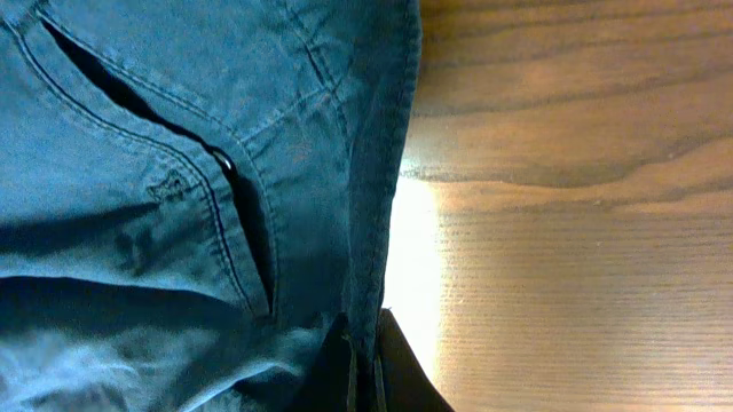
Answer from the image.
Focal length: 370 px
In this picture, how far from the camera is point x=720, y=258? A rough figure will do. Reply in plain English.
The camera sees point x=720, y=258 at a depth of 17 cm.
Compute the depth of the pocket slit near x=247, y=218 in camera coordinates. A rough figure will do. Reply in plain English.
In camera coordinates, the pocket slit near x=247, y=218 has a depth of 17 cm.
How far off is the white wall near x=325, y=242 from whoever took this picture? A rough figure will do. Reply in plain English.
No white wall in view, so I can't say.
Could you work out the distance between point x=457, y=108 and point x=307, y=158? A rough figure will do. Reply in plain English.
The distance of point x=457, y=108 from point x=307, y=158 is about 6 cm.
